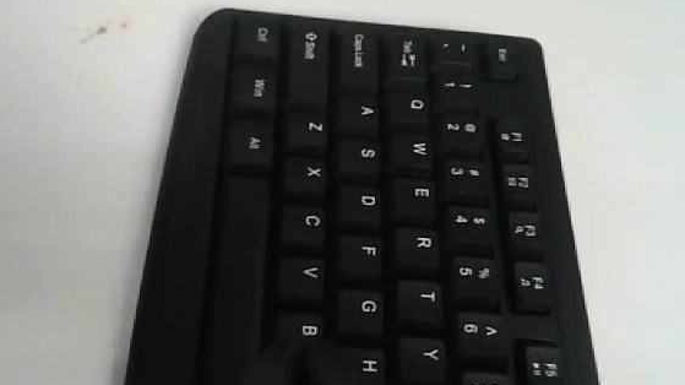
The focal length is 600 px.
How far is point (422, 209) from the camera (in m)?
0.208
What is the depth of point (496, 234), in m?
0.208
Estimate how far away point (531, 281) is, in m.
0.201
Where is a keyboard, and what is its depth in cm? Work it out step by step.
Position in the image: (362, 193)
Endpoints: (151, 236), (583, 304)
Size in pixels = sqrt((583 - 151)**2 + (304 - 236)**2) = 437 px
Actual size ~ 14.6 cm
Depth = focal length * actual size / size in pixels = 600 * 14.6 / 437 = 20.0 cm
